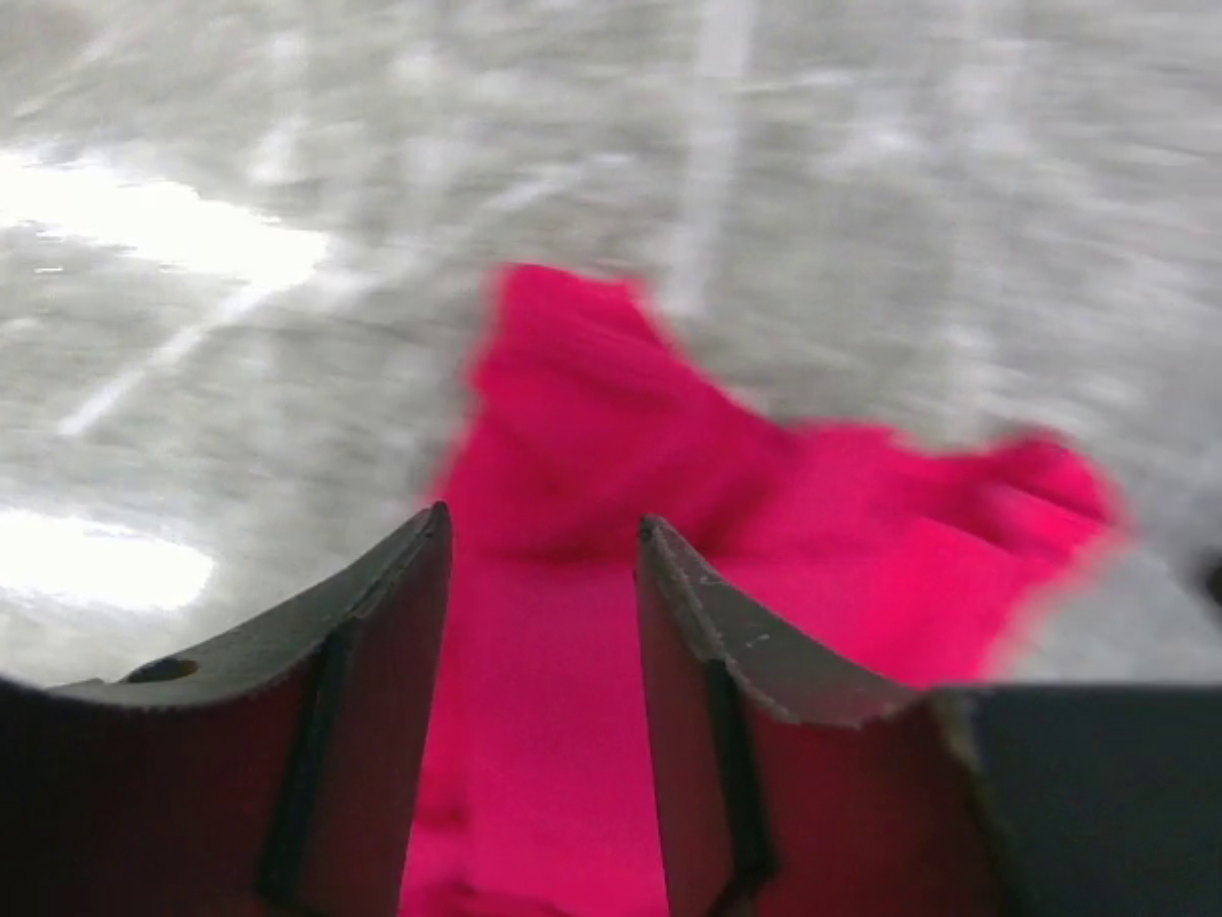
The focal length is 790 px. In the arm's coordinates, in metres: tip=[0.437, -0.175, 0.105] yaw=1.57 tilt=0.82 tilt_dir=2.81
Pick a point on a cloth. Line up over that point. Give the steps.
Cloth: pixel (901, 554)
Going straight down, the gripper lands at: (459, 465)
Gap right in the picture ~ 0.135 m
Gap up in the picture ~ -0.029 m
Picture right, in the arm's axes = (cos(yaw), sin(yaw)) = (cos(1.57), sin(1.57)) = (0.001, 1.000)
Picture up, in the arm's axes = (-sin(yaw), cos(yaw)) = (-1.000, 0.001)
Move = gap right * picture right + gap up * picture up = 0.135 * (0.001, 1.000) + (-0.029) * (-1.000, 0.001) = (0.029, 0.135) m
Target = tip + move = (0.437, -0.175) + (0.029, 0.135) = (0.466, -0.040) m
Length of the move = sqrt(0.029**2 + 0.135**2) = 0.138 m
Lined up already (within 0.02 m)? 0.138 >= 0.02, so no
